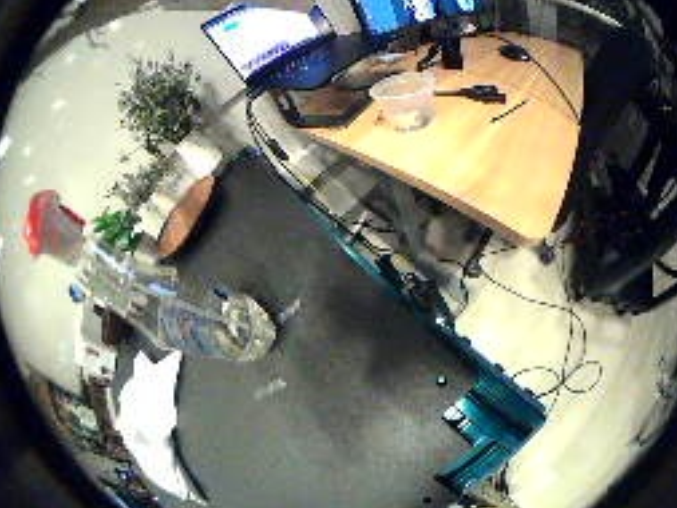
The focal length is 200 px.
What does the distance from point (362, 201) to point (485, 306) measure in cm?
85.9

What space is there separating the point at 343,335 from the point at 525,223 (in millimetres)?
235

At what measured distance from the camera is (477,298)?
803 millimetres

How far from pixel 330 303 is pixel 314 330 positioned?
0.035m

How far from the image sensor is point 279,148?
17.29 inches

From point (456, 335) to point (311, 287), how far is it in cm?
16.5

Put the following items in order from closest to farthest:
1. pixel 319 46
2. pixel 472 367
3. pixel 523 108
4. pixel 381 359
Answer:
pixel 472 367, pixel 381 359, pixel 523 108, pixel 319 46

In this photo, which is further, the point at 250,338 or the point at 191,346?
the point at 250,338

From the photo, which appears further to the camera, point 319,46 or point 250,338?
point 319,46

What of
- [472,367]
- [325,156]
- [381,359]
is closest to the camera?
[472,367]

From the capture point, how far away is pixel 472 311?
31.23 inches

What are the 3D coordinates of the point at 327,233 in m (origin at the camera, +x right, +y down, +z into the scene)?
(-0.015, -0.027, 0.269)

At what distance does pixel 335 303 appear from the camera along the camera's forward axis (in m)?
0.221

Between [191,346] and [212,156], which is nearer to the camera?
[191,346]

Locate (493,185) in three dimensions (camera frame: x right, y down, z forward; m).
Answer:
(0.196, -0.081, 0.199)

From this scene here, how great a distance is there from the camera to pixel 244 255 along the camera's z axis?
0.326 m

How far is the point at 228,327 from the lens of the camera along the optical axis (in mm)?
172

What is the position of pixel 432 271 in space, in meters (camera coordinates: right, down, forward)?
(0.456, 0.094, 0.927)

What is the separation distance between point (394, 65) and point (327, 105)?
0.330 metres

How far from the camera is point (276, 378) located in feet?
0.688

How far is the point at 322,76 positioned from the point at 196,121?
48.6 cm

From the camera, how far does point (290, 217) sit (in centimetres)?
31.7

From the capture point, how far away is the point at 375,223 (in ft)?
3.776
